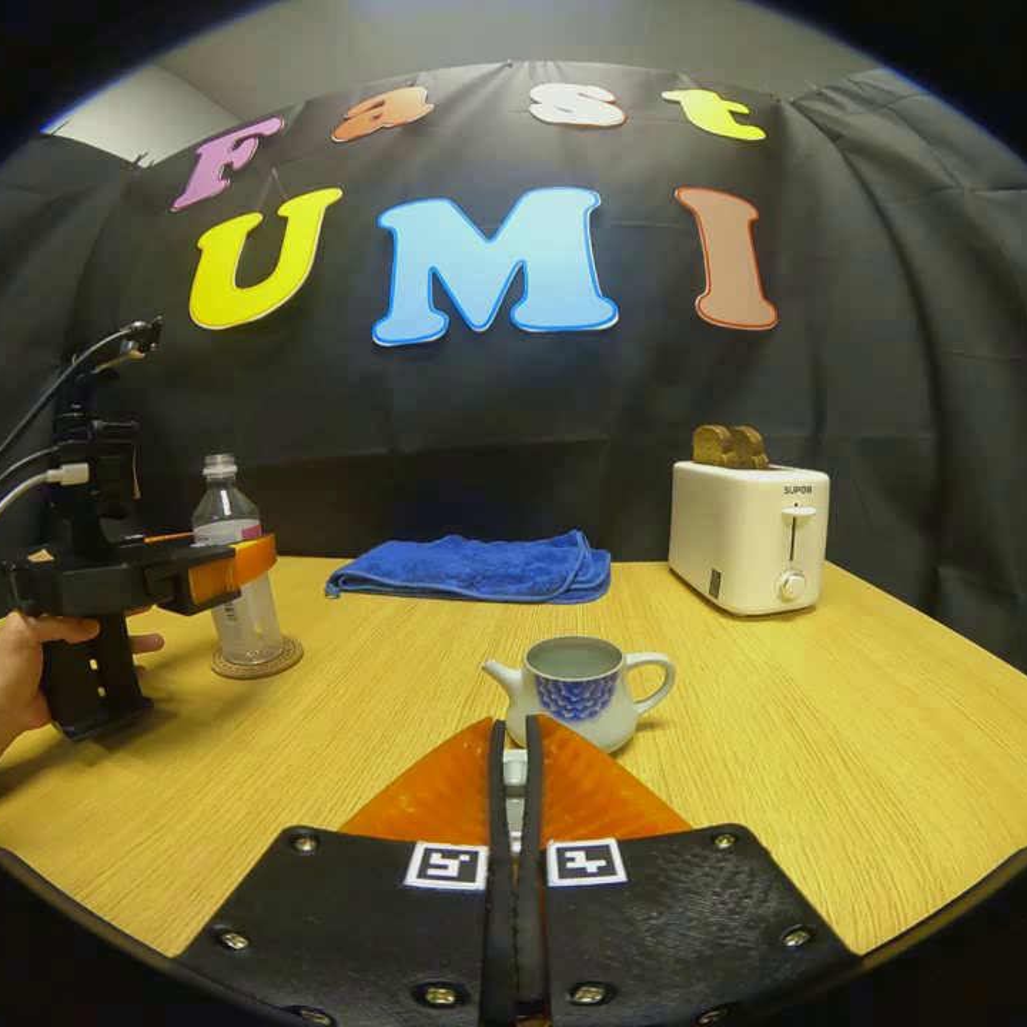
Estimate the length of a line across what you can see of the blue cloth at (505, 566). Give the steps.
True size ≈ 33.9 cm
Edges: (343, 566), (608, 566)
Size in the image = 608 - 343 = 265 px
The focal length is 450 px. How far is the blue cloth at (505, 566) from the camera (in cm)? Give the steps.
Depth = focal length × true size / size in the image = 450 × 33.9 / 265 = 57.6 cm
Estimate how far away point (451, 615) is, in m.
0.472
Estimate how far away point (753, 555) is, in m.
0.389
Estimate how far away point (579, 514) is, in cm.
63.3
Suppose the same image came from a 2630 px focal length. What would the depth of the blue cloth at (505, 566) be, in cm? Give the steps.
Depth = focal length × true size / size in the image = 2630 × 33.9 / 265 = 336.4 cm
